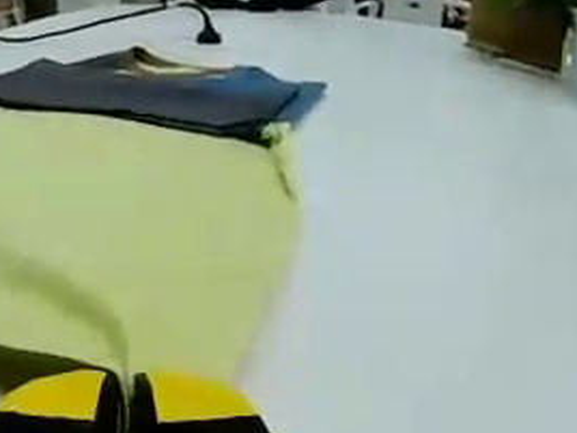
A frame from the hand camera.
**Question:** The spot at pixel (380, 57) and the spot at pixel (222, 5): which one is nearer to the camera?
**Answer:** The spot at pixel (380, 57).

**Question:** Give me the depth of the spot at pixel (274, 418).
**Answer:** Approx. 13.3 centimetres.

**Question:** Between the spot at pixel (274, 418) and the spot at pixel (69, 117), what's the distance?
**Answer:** Approx. 29.0 centimetres.

